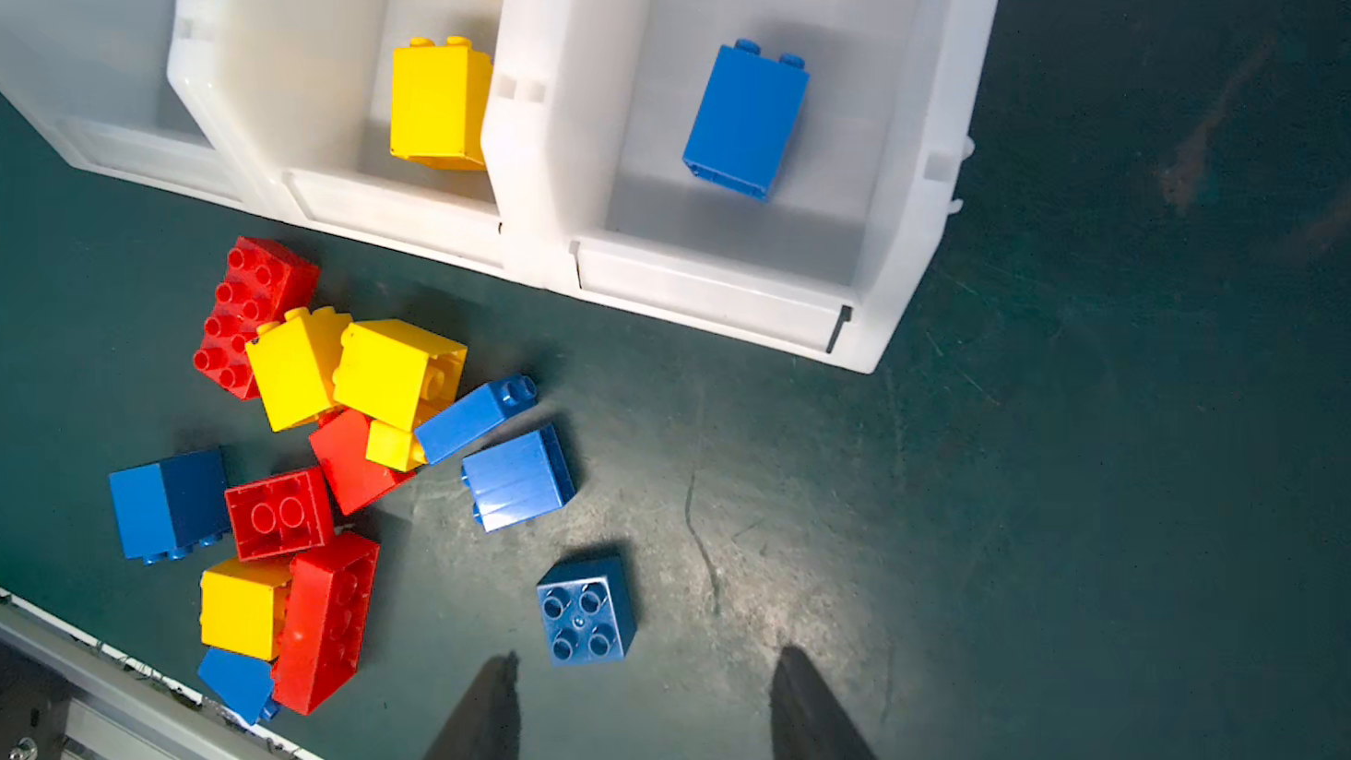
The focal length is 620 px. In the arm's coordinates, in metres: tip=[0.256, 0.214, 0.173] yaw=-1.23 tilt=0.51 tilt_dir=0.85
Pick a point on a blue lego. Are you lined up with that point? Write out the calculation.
Blue lego: at (753, 97)
Where the gripper would land: (725, 462)
Gap right in the picture ~ 0.012 m
Gap up in the picture ~ 0.124 m
Picture right, in the arm's axes = (cos(yaw), sin(yaw)) = (cos(-1.23), sin(-1.23)) = (0.334, -0.942)
Picture up, in the arm's axes = (-sin(yaw), cos(yaw)) = (0.942, 0.334)
Move = gap right * picture right + gap up * picture up = 0.012 * (0.334, -0.942) + 0.124 * (0.942, 0.334) = (0.121, 0.030) m
New position = tip + move = (0.256, 0.214) + (0.121, 0.030) = (0.377, 0.244) m
Length of the move = sqrt(0.121**2 + 0.030**2) = 0.125 m
Lined up (within 0.02 m)? 0.125 >= 0.02, so no
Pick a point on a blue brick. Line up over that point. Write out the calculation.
Blue brick: at (520, 481)
Where the gripper would land: (725, 462)
Gap right in the picture ~ -0.083 m
Gap up in the picture ~ -0.009 m
Picture right, in the arm's axes = (cos(yaw), sin(yaw)) = (cos(-1.23), sin(-1.23)) = (0.334, -0.942)
Picture up, in the arm's axes = (-sin(yaw), cos(yaw)) = (0.942, 0.334)
Move = gap right * picture right + gap up * picture up = -0.083 * (0.334, -0.942) + (-0.009) * (0.942, 0.334) = (-0.036, 0.075) m
New position = tip + move = (0.256, 0.214) + (-0.036, 0.075) = (0.220, 0.289) m
Length of the move = sqrt((-0.036)**2 + 0.075**2) = 0.083 m
Lined up already (within 0.02 m)? 0.083 >= 0.02, so no
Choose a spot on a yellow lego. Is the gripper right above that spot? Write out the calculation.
Yellow lego: at (292, 359)
Where the gripper would land: (725, 462)
Gap right in the picture ~ -0.180 m
Gap up in the picture ~ 0.038 m
Picture right, in the arm's axes = (cos(yaw), sin(yaw)) = (cos(-1.23), sin(-1.23)) = (0.334, -0.942)
Picture up, in the arm's axes = (-sin(yaw), cos(yaw)) = (0.942, 0.334)
Move = gap right * picture right + gap up * picture up = -0.180 * (0.334, -0.942) + 0.038 * (0.942, 0.334) = (-0.024, 0.182) m
New position = tip + move = (0.256, 0.214) + (-0.024, 0.182) = (0.232, 0.396) m
Length of the move = sqrt((-0.024)**2 + 0.182**2) = 0.184 m
Lined up (within 0.02 m)? 0.184 >= 0.02, so no
